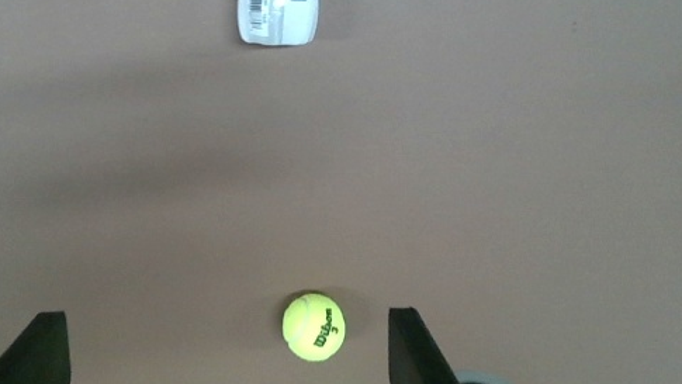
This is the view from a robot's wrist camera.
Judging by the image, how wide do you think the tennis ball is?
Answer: Approximately 69 mm.
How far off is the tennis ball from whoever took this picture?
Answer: Approximately 578 mm.
